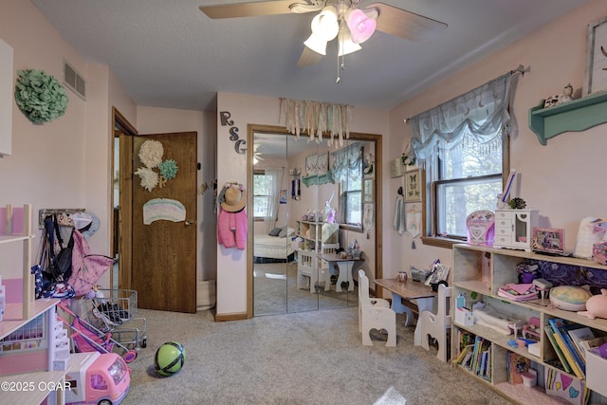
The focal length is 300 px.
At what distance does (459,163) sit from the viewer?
279 centimetres

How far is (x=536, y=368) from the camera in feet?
6.56

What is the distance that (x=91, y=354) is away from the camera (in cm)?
187

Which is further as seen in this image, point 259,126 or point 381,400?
point 259,126

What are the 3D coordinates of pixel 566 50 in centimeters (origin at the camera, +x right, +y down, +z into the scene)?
(164, -94, 189)

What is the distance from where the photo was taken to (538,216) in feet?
6.55

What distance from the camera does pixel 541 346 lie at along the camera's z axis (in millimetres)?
1719

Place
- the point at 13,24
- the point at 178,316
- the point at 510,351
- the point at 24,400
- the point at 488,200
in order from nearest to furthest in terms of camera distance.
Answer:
1. the point at 24,400
2. the point at 13,24
3. the point at 510,351
4. the point at 488,200
5. the point at 178,316

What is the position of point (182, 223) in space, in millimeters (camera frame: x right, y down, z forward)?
(-1382, 238, 3467)

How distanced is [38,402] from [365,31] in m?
2.09

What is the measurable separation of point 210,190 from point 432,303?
2.80m

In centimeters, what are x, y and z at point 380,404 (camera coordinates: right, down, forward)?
(47, 122, 183)

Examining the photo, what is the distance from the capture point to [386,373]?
2.17 metres

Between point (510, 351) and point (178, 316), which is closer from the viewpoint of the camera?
point (510, 351)

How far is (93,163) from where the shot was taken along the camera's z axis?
2.62 metres

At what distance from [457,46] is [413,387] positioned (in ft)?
8.02

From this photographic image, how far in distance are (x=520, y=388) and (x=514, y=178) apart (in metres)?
1.38

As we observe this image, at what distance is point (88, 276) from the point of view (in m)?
2.16

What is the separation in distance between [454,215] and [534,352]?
4.35 feet

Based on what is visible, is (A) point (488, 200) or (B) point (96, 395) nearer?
(B) point (96, 395)

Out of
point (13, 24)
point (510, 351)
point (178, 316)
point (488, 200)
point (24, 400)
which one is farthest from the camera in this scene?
point (178, 316)

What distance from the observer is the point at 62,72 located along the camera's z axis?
2.21 meters

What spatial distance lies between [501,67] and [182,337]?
11.4ft
